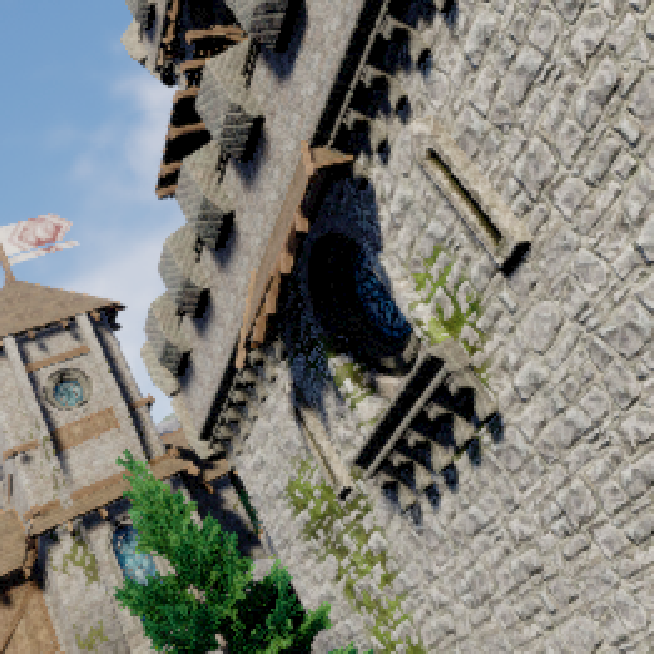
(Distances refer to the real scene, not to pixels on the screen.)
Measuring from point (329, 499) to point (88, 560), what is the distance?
18.6 m

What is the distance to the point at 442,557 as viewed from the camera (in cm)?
1597

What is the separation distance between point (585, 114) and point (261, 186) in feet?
27.5

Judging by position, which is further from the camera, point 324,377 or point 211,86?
point 324,377

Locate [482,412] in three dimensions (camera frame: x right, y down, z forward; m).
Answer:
(2.47, 1.22, 13.10)

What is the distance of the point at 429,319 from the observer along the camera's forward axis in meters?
13.7

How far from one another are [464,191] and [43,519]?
28.0 m

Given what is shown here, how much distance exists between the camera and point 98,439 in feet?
122

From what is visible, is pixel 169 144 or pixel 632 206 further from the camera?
pixel 169 144

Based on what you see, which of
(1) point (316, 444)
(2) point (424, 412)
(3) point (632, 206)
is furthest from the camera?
(1) point (316, 444)

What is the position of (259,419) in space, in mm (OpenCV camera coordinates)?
(-1685, 2126, 21375)

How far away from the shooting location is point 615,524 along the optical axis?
1182 cm

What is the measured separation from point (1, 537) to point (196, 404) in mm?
18596

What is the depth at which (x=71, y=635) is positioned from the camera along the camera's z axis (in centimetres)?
3386

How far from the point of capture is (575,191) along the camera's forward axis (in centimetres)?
1031

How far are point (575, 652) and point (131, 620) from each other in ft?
79.3

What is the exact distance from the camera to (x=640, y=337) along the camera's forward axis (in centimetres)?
1027

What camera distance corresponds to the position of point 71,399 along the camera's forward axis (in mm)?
38208

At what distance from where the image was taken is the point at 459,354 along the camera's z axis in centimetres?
1334

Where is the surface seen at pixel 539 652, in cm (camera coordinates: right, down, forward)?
(351, 511, 1431)

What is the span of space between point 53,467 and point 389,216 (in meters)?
26.2

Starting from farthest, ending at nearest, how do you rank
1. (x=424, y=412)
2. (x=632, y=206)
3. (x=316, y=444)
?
(x=316, y=444), (x=424, y=412), (x=632, y=206)

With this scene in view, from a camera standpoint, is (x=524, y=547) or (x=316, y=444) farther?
(x=316, y=444)
